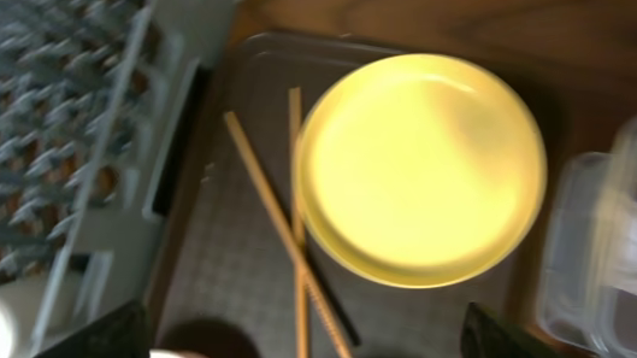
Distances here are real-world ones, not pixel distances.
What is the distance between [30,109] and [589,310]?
0.51m

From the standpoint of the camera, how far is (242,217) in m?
0.35

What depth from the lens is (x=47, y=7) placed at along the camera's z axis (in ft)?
1.38

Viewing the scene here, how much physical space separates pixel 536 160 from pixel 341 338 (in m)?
0.20

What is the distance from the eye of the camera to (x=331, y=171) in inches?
13.32

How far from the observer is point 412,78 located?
1.091ft

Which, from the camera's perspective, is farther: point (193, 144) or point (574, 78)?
point (193, 144)

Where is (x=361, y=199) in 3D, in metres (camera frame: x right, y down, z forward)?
(0.036, 0.017, 0.329)

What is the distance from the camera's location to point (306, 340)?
314mm

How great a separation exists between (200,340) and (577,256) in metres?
0.31

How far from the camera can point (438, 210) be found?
0.32m

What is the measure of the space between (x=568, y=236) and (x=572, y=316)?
56 mm

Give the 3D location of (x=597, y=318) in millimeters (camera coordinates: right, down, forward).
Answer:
(137, 69, 194)

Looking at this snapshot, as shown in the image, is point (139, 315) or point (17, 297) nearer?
point (139, 315)

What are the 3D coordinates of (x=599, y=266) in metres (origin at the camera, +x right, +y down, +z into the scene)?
(0.143, 0.045, 0.202)

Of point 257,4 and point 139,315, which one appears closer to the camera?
point 139,315

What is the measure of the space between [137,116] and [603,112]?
14.23 inches

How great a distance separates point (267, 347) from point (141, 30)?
0.27m

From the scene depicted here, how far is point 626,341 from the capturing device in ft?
0.89

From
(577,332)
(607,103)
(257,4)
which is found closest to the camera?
(577,332)

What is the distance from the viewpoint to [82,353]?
0.07 metres

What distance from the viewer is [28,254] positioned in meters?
0.37

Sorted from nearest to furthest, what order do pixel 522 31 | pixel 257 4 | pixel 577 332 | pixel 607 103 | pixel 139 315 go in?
1. pixel 139 315
2. pixel 577 332
3. pixel 607 103
4. pixel 522 31
5. pixel 257 4
